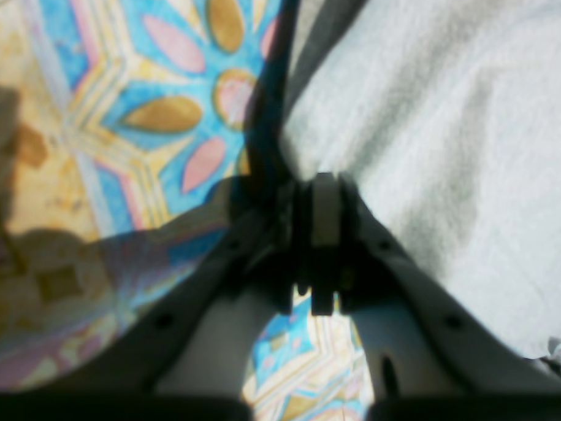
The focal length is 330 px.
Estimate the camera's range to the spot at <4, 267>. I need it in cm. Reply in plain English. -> The depth is 8.7cm.
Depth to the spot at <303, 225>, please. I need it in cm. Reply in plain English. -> The spot at <303, 225> sits about 10.2cm away.
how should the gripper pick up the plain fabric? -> pinch an edge gently and lift slowly
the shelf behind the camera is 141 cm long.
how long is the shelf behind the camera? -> 141 cm
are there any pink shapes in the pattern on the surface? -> yes, there are
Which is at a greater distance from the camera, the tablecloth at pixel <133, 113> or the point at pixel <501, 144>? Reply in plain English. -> That's the point at pixel <501, 144>.
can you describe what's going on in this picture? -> a dark gripper is reaching down to a piece of plain, pale grey fabric. the fabric is lying on a colorful surface with a floral and geometric pattern. the view is close up and a bit blurry in places.
